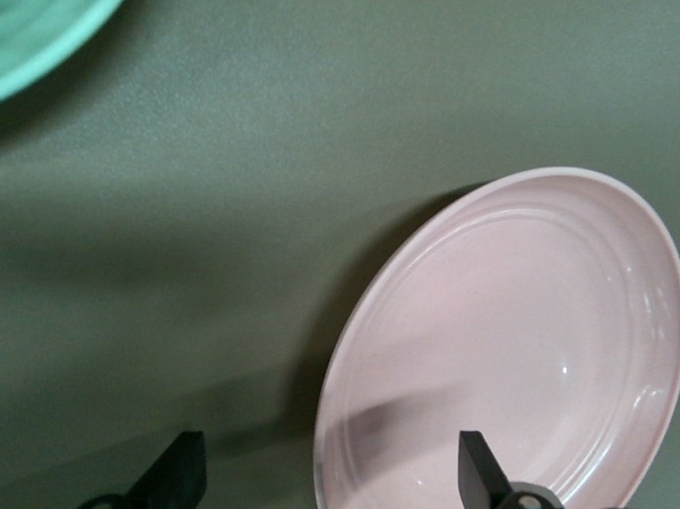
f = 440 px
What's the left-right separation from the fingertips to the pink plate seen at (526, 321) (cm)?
From here, 8.7 centimeters to the right.
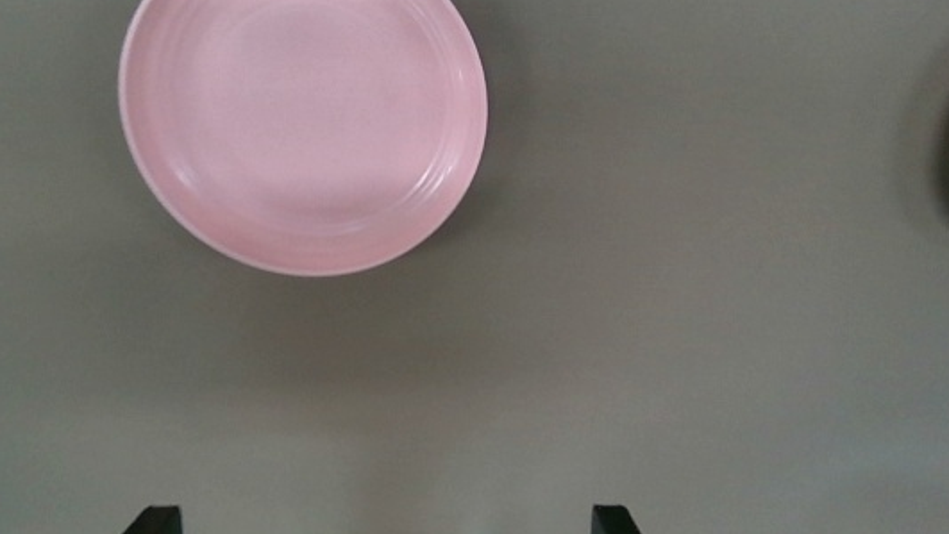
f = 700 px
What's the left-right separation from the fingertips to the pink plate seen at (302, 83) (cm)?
From here, 6.3 centimeters to the left.
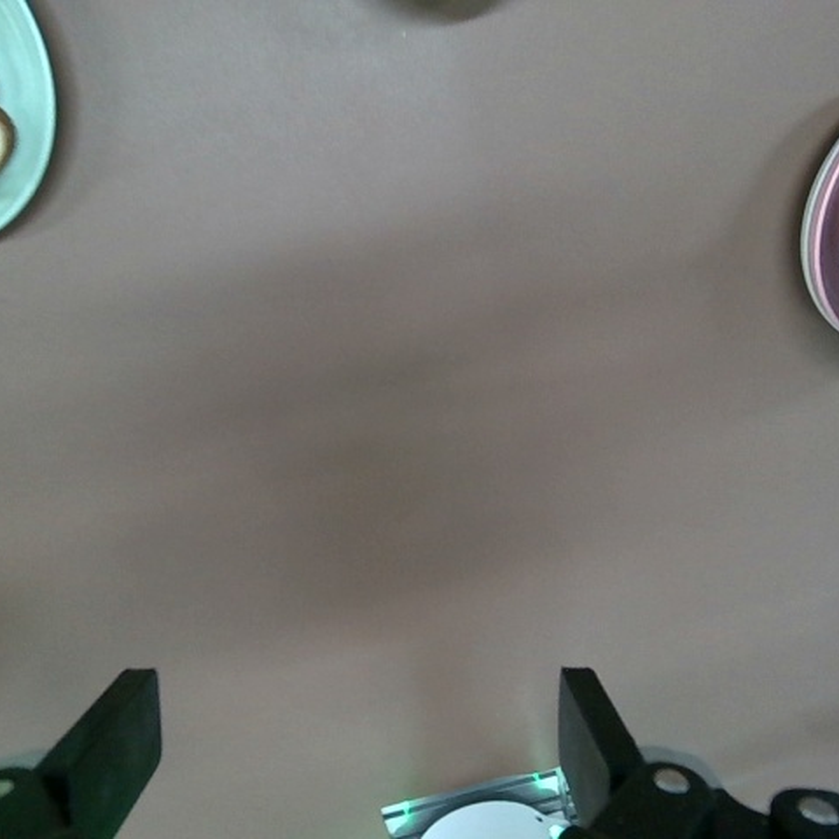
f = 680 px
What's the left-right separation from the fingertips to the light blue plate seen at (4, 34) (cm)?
From here, 21.6 centimeters to the left.
